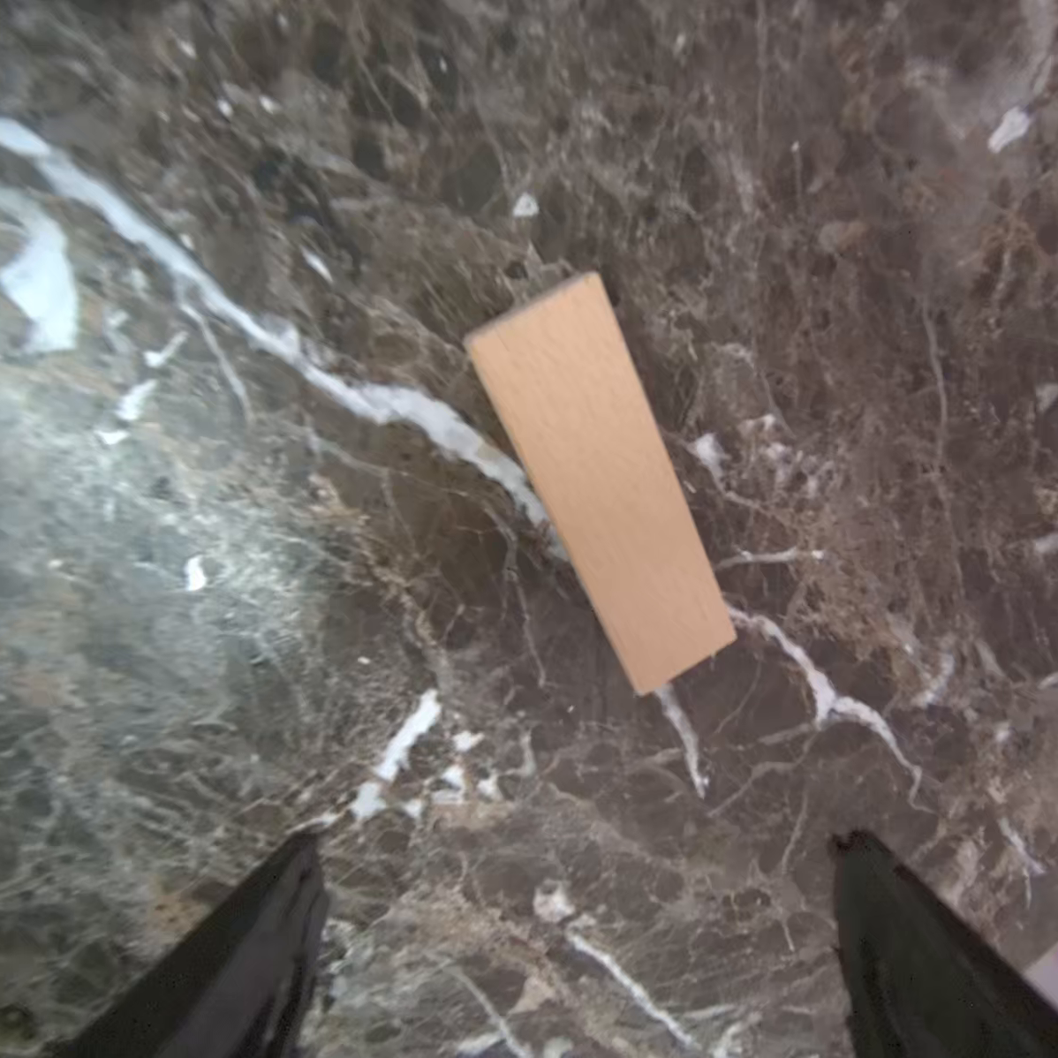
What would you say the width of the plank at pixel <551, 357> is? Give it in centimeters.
2.8 centimeters
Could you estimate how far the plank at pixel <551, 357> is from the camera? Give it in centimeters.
11.8 centimeters
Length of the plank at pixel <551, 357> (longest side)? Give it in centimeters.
8.8 centimeters
